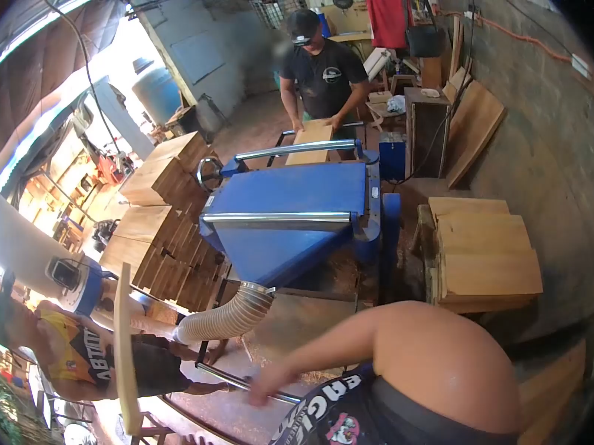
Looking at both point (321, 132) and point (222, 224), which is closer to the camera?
point (222, 224)

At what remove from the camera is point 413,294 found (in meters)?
1.383

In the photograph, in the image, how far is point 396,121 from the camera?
2298 millimetres

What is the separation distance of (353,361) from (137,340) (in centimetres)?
104.5

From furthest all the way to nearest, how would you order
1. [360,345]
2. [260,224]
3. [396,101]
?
1. [396,101]
2. [260,224]
3. [360,345]

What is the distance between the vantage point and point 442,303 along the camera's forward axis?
2.421ft

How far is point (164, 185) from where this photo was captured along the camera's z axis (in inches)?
38.12

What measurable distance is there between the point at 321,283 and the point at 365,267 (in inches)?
6.88

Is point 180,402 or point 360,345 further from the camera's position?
point 180,402

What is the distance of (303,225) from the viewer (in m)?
0.675

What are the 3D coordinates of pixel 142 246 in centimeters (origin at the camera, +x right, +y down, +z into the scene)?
(-71.6, 10.6, 88.2)

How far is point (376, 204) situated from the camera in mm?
720

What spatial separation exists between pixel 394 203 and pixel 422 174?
4.031ft

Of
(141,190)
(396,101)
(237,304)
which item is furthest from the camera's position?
(396,101)

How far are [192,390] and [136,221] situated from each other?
989mm

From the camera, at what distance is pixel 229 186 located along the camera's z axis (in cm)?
97.7

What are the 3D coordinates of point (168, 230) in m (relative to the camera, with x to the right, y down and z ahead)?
(-0.605, 0.035, 0.961)

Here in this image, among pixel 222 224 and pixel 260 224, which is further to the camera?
pixel 222 224

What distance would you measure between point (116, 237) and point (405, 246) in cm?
187.5

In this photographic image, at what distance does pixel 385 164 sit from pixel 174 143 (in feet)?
3.560

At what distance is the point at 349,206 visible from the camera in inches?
26.80

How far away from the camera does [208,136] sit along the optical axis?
2960 millimetres

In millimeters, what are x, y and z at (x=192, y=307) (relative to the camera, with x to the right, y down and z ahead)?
(-535, 433, 1024)
